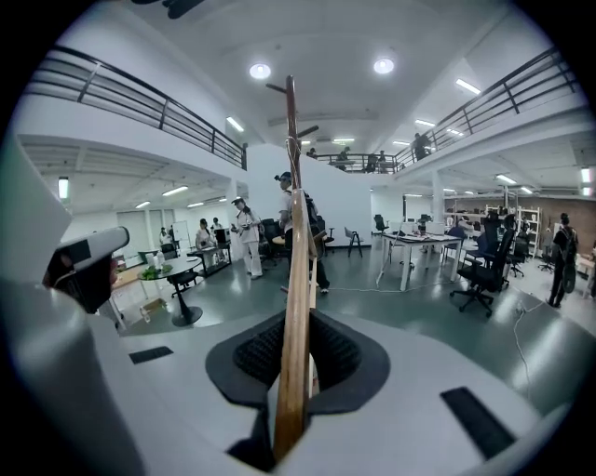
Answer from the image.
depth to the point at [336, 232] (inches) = 185.4
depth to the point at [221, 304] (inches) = 76.0
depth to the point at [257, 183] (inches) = 179.8
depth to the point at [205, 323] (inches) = 58.1
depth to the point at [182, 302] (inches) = 58.7
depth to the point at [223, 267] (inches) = 145.0
